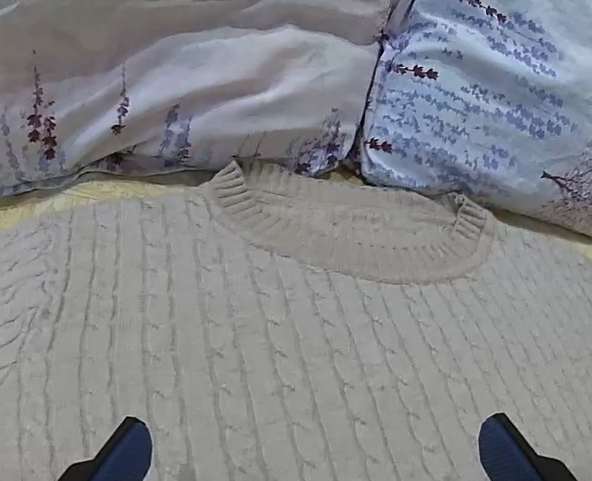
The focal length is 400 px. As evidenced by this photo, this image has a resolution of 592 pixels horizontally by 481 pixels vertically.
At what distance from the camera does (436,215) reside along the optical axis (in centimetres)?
28.6

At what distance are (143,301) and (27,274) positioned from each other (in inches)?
2.81

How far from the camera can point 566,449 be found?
0.15 m

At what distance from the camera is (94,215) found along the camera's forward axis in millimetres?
216

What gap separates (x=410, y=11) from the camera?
0.862ft

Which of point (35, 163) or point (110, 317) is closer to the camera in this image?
point (110, 317)

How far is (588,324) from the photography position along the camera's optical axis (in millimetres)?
238

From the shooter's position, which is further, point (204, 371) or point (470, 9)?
point (470, 9)

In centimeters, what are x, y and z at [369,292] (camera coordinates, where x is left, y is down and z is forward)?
(-4.1, 2.9, 21.7)

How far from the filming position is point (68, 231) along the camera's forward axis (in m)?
0.20

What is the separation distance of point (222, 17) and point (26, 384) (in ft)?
0.75

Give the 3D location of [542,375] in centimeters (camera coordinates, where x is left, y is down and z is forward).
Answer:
(-14.9, 7.5, 19.4)

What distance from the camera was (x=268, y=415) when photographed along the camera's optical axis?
151mm

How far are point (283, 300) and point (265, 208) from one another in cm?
7.8

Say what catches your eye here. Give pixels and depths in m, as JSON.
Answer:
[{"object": "pillow", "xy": [165, 40], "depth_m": 0.215}, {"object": "sweater", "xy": [306, 379], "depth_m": 0.168}]

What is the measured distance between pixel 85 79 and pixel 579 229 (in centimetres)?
45.2

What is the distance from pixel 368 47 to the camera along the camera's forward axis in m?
0.28

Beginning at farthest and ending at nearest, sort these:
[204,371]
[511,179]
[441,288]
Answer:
1. [511,179]
2. [441,288]
3. [204,371]
